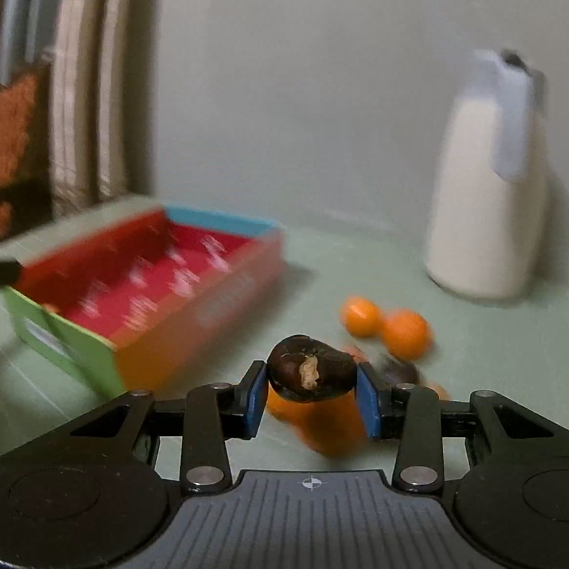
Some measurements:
In camera coordinates, the box @ (124,303) has a depth of 319 mm.
For the orange fruit @ (360,314), the width is 35 mm.
Measured from the camera, the closer of the dark fruit @ (305,369) and the orange fruit @ (360,314) is the dark fruit.
